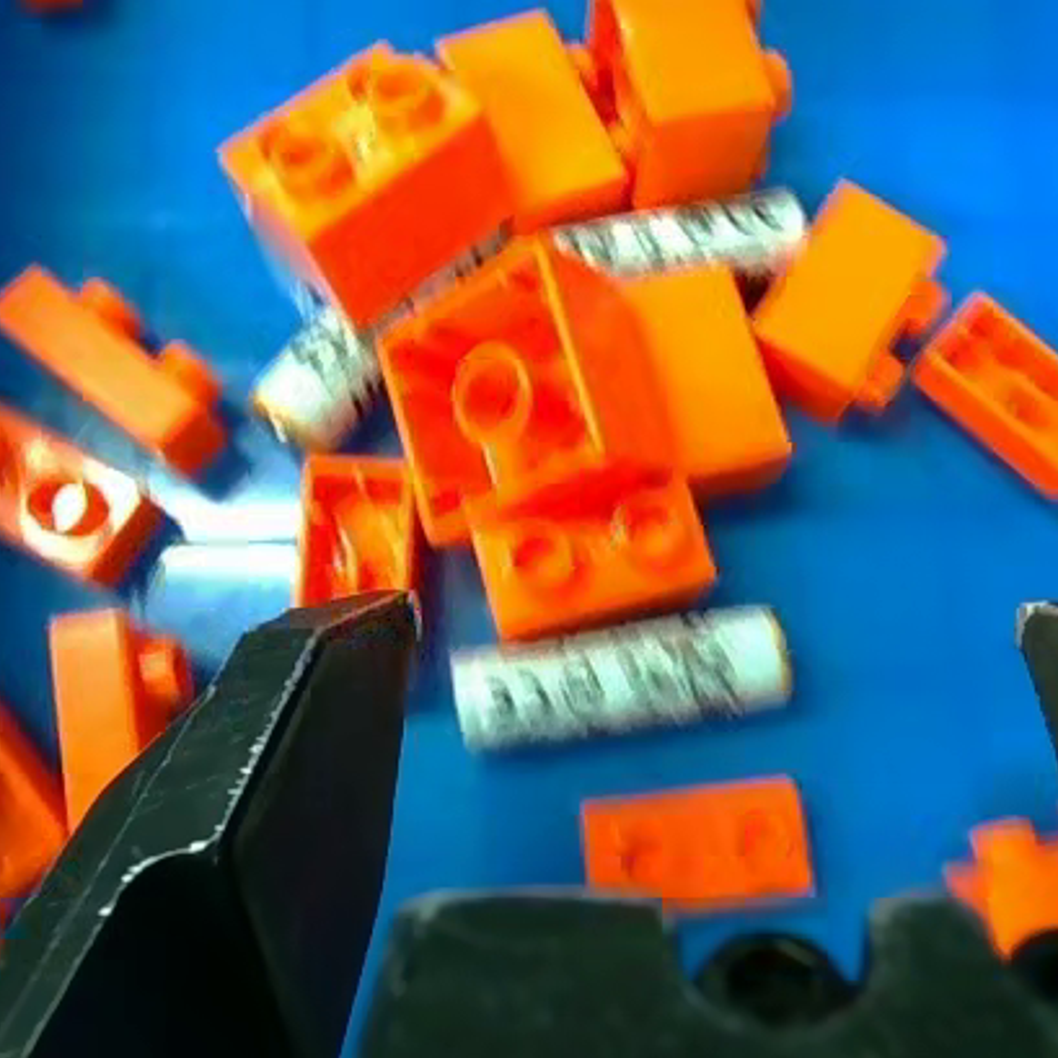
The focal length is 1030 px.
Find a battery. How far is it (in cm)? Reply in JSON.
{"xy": [704, 666], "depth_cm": 13.9}
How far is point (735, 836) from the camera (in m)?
0.137
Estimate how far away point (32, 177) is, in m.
0.154
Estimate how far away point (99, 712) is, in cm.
12.6
